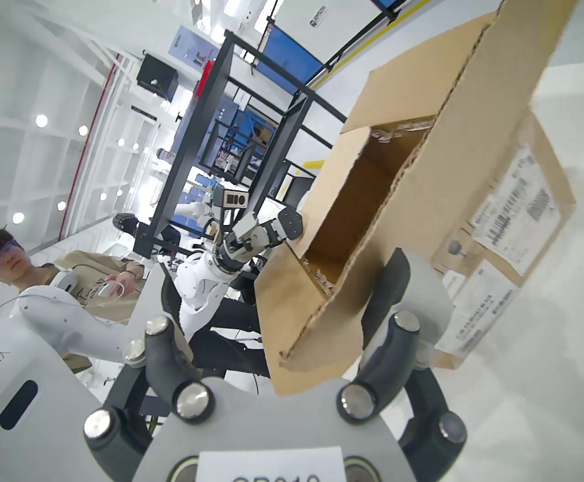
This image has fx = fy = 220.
From the camera's viewpoint, the farther of the spot at 399,370 and the spot at 215,91 is the spot at 215,91.
From the spot at 308,218 to the spot at 440,67 it is twenty-seven centimetres.
Of the spot at 143,350 and the spot at 195,267, the camera is farther from the spot at 195,267.
